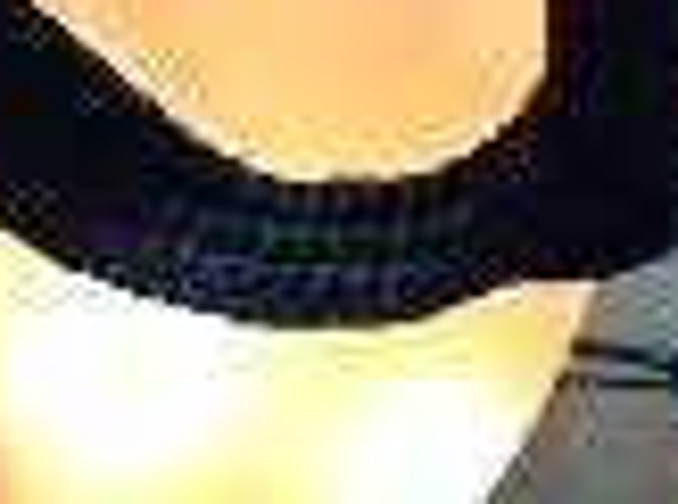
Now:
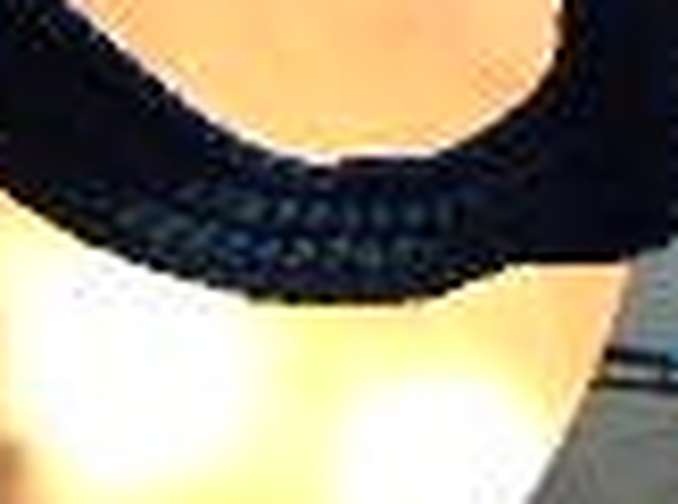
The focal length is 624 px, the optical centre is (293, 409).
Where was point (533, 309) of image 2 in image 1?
[506, 298]
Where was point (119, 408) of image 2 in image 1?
[161, 374]
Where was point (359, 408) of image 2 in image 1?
[358, 378]
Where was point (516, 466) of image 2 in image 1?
[492, 432]
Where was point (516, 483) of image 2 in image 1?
[492, 447]
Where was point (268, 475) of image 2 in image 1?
[282, 432]
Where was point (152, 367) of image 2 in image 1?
[188, 340]
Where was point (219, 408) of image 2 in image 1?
[242, 375]
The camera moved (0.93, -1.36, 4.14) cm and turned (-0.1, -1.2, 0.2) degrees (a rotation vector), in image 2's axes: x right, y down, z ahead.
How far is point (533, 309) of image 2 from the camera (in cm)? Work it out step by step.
In image 1: (506, 298)
Lens distortion: too large to triangulate
Depth by eye ≈ 25.8 cm
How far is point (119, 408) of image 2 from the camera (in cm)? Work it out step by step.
In image 1: (161, 374)
Lens distortion: small
Corrected for the turn = (161, 374) rotated by (0.1, 1.2, -0.2) degrees = (174, 373)
Disparity in x = 174 - 119 = 55 px
Pixels from centre = 174 - 293 = -119 px
Depth = (focal length × move right - pixels from centre × move ahead) / disparity = (624 × 0.93 - (-119) × 4.14) / 55 = (580.32 - (-492.66)) / 55 = 1072.98 / 55 = 19.5 cm
